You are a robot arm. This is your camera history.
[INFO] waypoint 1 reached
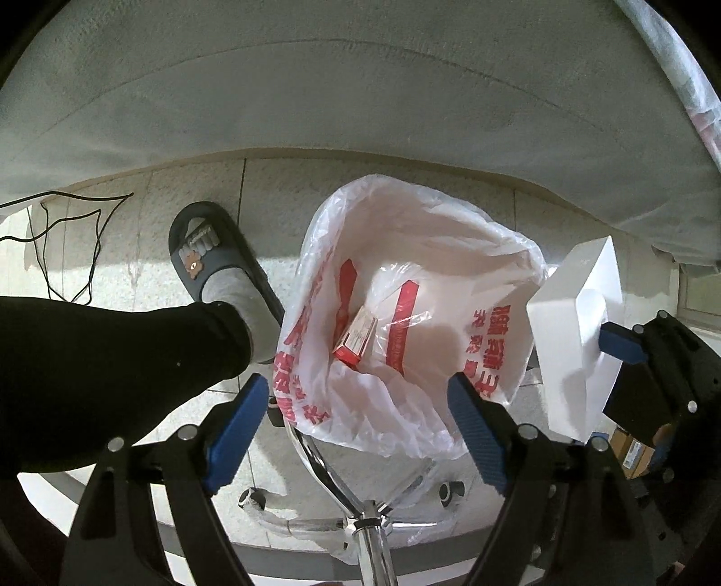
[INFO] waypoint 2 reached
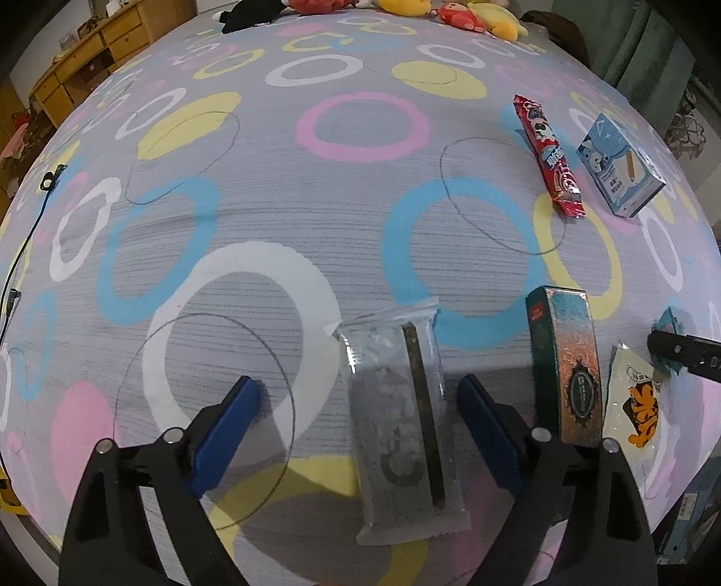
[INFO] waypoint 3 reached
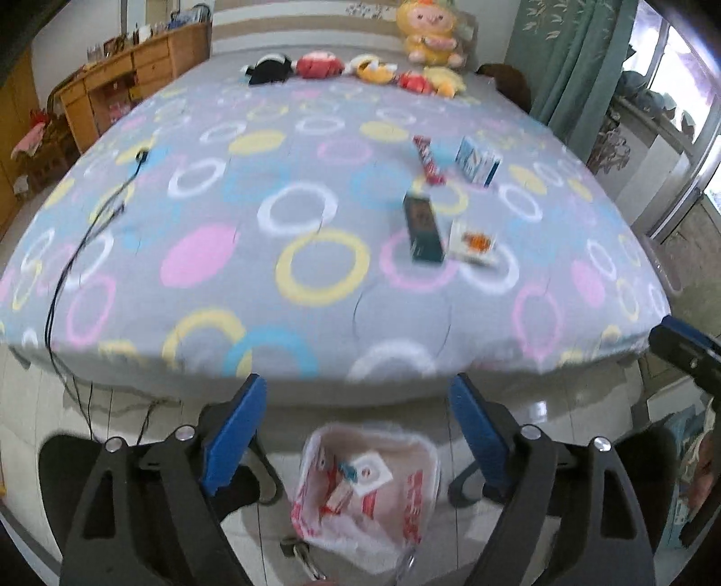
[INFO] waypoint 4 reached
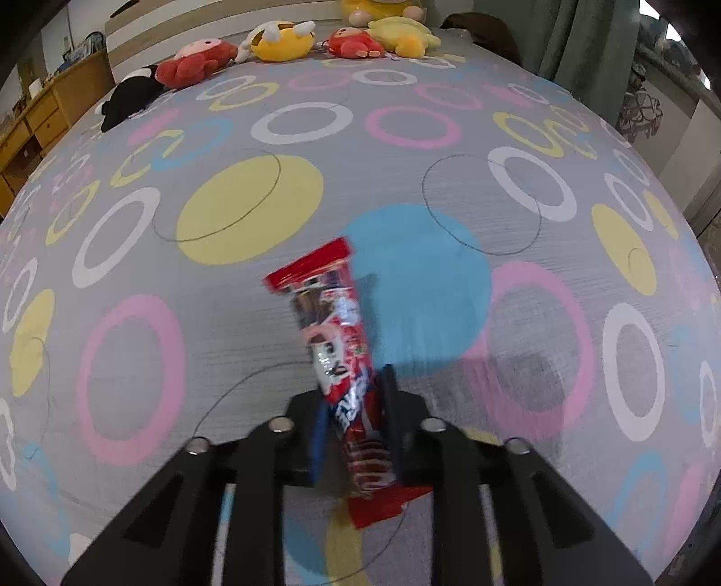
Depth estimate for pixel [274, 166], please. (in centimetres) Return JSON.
{"answer_cm": 19.3}
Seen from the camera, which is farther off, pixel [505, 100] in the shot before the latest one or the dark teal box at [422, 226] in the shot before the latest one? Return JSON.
{"answer": "pixel [505, 100] in the shot before the latest one"}
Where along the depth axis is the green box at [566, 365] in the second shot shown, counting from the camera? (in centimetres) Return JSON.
{"answer_cm": 9.8}
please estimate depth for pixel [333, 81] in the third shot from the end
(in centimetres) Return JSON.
{"answer_cm": 20.3}
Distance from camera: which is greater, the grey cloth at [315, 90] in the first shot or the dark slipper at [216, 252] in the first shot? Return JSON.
{"answer": "dark slipper"}
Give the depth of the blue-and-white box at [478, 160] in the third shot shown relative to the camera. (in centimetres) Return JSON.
{"answer_cm": 40.9}
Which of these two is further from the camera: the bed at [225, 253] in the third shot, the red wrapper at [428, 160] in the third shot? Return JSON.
{"answer": "red wrapper"}
